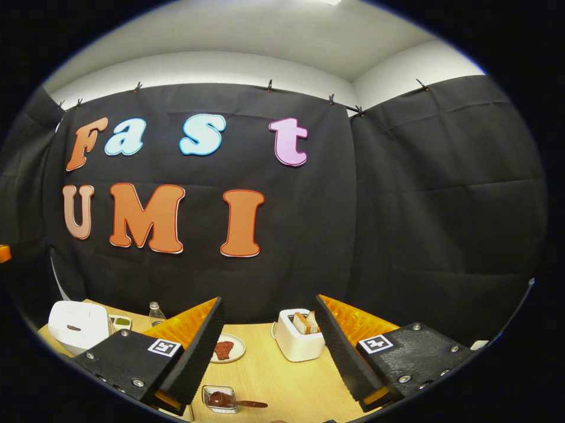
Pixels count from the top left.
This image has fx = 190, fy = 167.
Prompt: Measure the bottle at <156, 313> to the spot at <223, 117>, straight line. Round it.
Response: about 92cm

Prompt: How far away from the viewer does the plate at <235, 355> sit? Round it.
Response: about 44cm

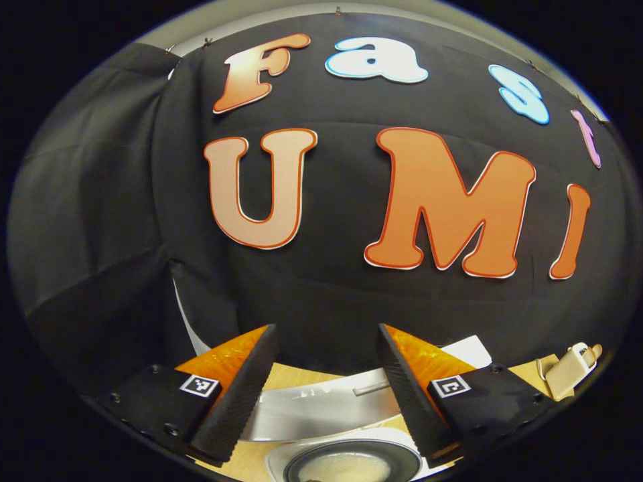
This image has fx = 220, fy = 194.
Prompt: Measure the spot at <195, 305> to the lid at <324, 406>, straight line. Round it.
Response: about 71cm

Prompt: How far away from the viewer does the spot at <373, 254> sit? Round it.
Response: about 41cm

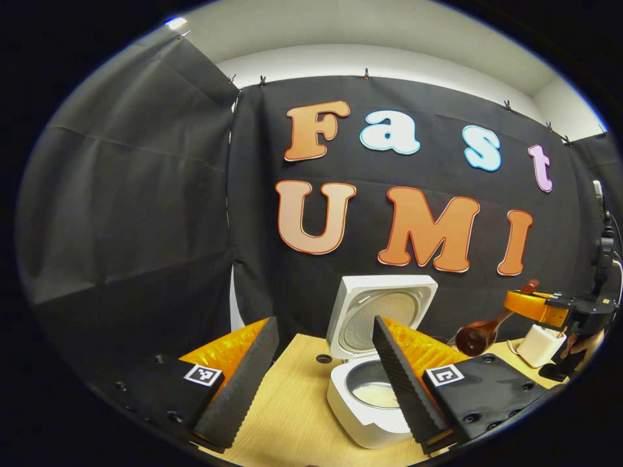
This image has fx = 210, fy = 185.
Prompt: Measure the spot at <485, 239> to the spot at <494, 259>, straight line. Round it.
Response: about 11cm

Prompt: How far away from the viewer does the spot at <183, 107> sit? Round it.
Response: about 52cm

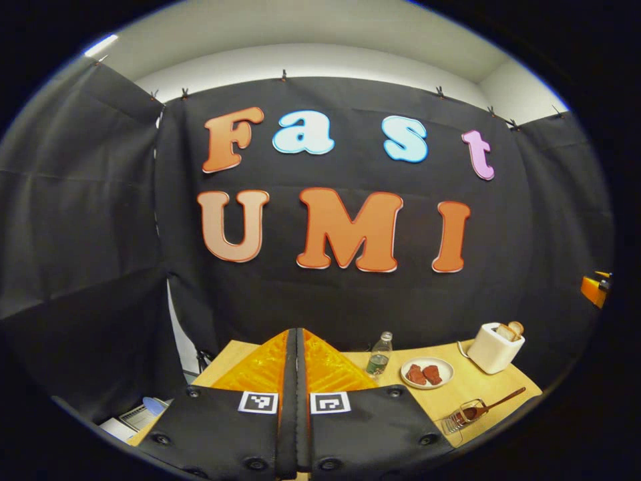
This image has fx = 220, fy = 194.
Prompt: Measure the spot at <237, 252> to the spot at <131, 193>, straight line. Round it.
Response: about 55cm

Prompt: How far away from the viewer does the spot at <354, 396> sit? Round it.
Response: about 6cm

